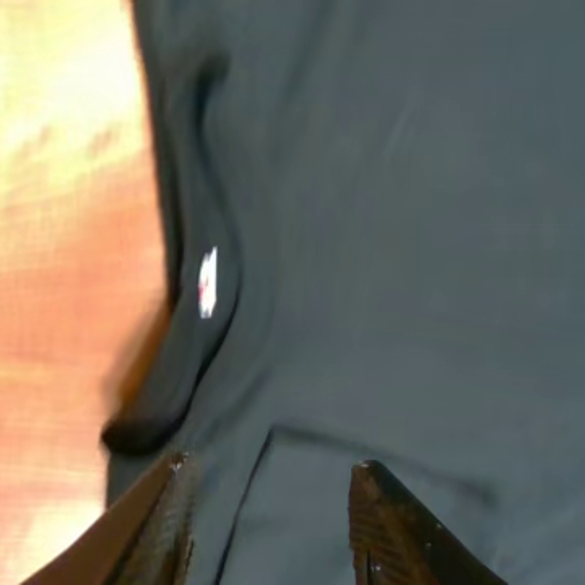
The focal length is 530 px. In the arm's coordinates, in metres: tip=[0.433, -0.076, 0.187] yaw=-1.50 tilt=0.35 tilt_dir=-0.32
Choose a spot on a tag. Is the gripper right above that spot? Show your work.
Tag: pixel (207, 280)
Going straight down, the gripper lands at: (225, 310)
Error right in the image ≈ -0.010 m
Error up in the image ≈ 0.017 m
Image right, in the arm's axes = (cos(yaw), sin(yaw)) = (cos(-1.50), sin(-1.50)) = (0.071, -0.997)
Image up, in the arm's axes = (-sin(yaw), cos(yaw)) = (0.997, 0.071)
Move = error right × image right + error up × image up = -0.010 × (0.071, -0.997) + 0.017 × (0.997, 0.071) = (0.016, 0.011) m
Goal = tip + move = (0.433, -0.076) + (0.016, 0.011) = (0.449, -0.065) m
Distance to move = √(0.016² + 0.011²) = 0.019 m
Lined up (within 0.02 m)? 0.019 < 0.02, so yes
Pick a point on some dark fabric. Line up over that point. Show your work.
Dark fabric: pixel (488, 244)
Going straight down, the gripper lands at: (225, 310)
Error right in the image ≈ 0.147 m
Error up in the image ≈ 0.037 m
Image right, in the arm's axes = (cos(yaw), sin(yaw)) = (cos(-1.50), sin(-1.50)) = (0.071, -0.997)
Image up, in the arm's axes = (-sin(yaw), cos(yaw)) = (0.997, 0.071)
Move = error right × image right + error up × image up = 0.147 × (0.071, -0.997) + 0.037 × (0.997, 0.071) = (0.047, -0.144) m
Goal = tip + move = (0.433, -0.076) + (0.047, -0.144) = (0.480, -0.220) m
Distance to move = √(0.047² + (-0.144)²) = 0.151 m
Already lined up (within 0.02 m)? 0.151 ≥ 0.02, so no
